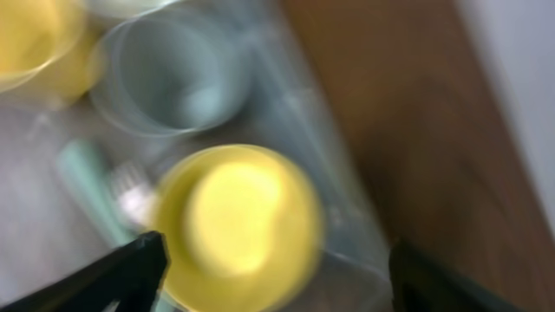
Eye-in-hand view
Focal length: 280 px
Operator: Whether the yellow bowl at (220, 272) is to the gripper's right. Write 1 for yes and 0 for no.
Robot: 0
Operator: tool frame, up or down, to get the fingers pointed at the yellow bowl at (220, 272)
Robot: down
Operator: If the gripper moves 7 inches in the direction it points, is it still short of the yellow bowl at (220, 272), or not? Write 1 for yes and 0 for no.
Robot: 0
